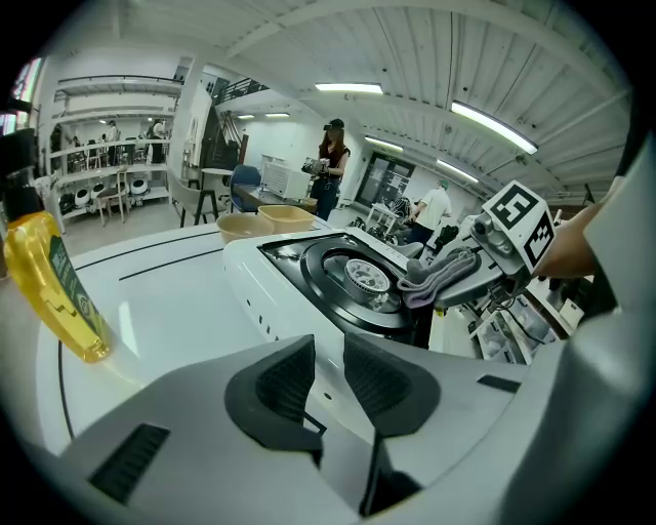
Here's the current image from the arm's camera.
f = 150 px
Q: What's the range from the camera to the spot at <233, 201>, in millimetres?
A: I'd estimate 1597 millimetres.
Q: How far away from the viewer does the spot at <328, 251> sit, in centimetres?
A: About 23.2 centimetres.
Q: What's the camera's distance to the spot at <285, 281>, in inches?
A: 6.0 inches, roughly.
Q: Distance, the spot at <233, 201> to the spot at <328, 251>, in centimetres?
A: Roughly 189.7 centimetres.
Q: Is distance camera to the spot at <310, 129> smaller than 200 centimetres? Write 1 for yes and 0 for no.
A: 0
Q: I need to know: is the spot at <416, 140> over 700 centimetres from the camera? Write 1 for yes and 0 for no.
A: 0
